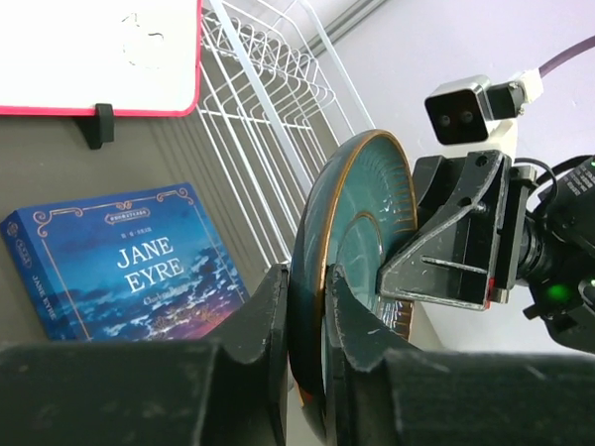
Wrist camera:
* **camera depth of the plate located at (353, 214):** 17.9 cm
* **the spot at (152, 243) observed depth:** 30.5 cm
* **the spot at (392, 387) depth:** 3.5 cm
